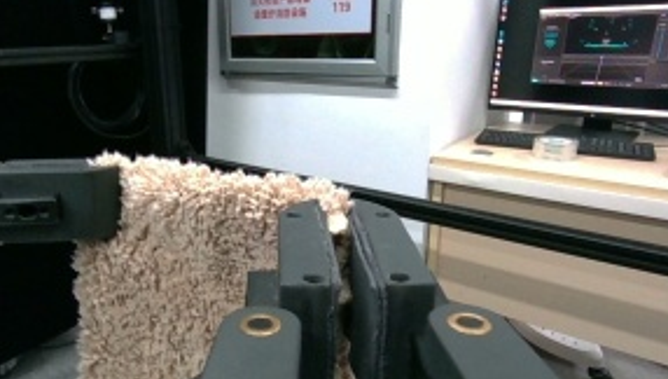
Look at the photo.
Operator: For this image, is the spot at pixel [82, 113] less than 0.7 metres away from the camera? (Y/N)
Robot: N
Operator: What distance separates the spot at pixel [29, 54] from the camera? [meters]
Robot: 1.14 metres
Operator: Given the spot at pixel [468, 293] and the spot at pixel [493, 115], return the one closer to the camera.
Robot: The spot at pixel [468, 293]
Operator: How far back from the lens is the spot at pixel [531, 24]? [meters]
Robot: 1.52 metres
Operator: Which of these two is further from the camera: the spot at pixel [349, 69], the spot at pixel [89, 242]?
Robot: The spot at pixel [349, 69]
